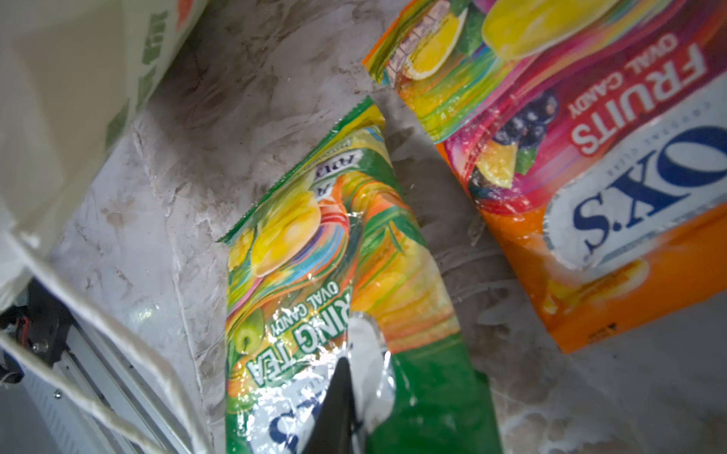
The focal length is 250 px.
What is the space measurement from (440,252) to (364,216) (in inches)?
2.30

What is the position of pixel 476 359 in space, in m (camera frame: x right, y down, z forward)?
(0.060, 0.064, 0.129)

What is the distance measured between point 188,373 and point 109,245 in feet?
0.500

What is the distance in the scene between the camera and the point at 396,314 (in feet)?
0.237

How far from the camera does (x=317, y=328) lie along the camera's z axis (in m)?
0.105

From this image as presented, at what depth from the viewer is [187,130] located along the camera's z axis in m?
0.216

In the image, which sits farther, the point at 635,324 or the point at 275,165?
the point at 275,165

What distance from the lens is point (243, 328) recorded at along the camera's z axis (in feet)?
0.391

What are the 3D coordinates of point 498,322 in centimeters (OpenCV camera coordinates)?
(7.0, 4.5, 12.6)

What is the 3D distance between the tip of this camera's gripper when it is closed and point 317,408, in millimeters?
23

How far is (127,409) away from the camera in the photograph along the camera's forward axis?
22.9 centimetres

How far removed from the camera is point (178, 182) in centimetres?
21.7

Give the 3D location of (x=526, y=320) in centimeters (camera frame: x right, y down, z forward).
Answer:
(8.1, 4.3, 12.2)

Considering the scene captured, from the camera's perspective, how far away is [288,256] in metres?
0.119

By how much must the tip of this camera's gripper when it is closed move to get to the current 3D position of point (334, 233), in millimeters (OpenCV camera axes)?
(-9, -47, 16)

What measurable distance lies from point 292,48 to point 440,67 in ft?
0.392

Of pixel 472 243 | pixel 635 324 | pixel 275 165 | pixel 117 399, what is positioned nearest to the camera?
pixel 635 324

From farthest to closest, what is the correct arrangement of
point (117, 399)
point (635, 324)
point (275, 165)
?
point (117, 399) > point (275, 165) > point (635, 324)

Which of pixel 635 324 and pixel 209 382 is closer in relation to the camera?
pixel 635 324

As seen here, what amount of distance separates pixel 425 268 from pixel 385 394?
3.4 centimetres

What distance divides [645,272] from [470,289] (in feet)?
0.206

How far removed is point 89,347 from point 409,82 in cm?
37.3

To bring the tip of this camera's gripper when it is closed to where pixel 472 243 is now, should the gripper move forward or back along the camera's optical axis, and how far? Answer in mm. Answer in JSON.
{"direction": "forward", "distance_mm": 36}

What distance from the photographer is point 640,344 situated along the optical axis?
10.7 centimetres

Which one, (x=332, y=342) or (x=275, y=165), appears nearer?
(x=332, y=342)

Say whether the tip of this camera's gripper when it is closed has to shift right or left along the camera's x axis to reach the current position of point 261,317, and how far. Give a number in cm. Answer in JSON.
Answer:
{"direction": "left", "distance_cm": 4.3}

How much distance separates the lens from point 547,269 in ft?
0.333
